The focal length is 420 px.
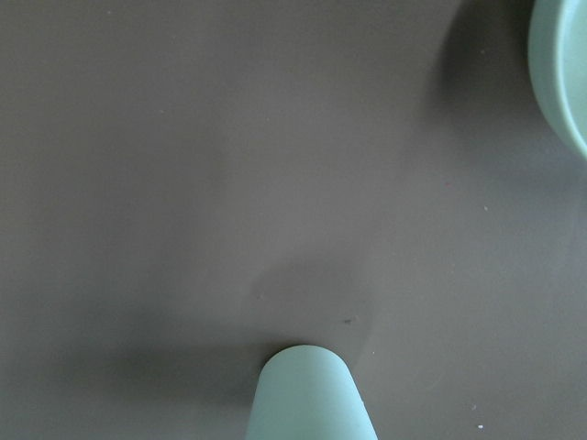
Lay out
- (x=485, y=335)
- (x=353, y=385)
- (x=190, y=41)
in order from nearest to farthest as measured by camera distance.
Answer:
(x=190, y=41), (x=353, y=385), (x=485, y=335)

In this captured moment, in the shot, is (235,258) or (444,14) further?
(235,258)

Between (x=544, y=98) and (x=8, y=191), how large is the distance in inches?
10.84

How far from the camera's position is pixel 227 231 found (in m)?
0.237

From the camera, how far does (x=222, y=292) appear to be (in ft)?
0.819

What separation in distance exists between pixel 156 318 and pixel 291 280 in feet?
0.276

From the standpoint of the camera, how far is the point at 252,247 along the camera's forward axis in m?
0.241

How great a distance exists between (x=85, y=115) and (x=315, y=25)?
123 mm

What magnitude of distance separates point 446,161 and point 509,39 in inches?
2.58

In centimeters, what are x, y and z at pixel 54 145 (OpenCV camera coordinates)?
(-12.3, -3.8, 21.8)

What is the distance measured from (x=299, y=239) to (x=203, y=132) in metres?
0.078

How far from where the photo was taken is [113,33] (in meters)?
0.201

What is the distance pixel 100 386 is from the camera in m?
0.269

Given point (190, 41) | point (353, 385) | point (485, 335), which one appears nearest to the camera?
point (190, 41)

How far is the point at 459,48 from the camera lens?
20.9 centimetres

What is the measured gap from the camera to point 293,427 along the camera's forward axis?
191 millimetres

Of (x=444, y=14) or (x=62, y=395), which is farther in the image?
(x=62, y=395)

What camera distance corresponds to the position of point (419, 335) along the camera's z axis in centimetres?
26.6

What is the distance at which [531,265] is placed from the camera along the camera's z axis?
0.825ft

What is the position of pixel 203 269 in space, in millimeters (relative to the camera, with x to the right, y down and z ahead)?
(-53, 30, 244)

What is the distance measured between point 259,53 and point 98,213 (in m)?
0.121

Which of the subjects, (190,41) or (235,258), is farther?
(235,258)

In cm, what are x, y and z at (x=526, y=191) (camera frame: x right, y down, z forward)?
(12.9, -1.5, 23.5)
